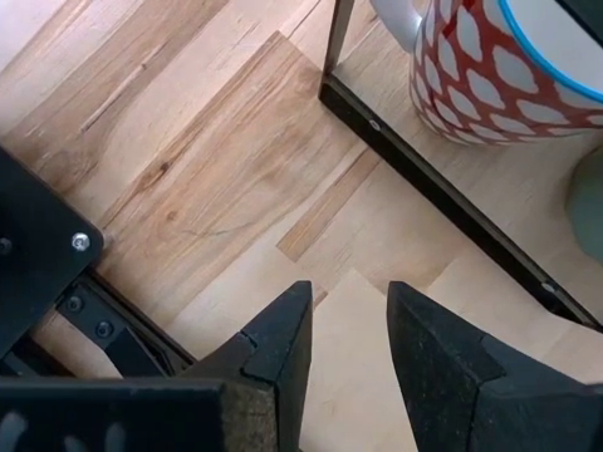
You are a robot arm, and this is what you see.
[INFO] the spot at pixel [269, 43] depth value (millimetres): 247
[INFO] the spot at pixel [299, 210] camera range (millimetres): 248
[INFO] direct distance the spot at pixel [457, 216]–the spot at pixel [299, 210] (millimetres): 95
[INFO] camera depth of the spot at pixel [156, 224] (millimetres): 246
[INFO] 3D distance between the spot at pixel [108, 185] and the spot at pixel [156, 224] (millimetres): 36
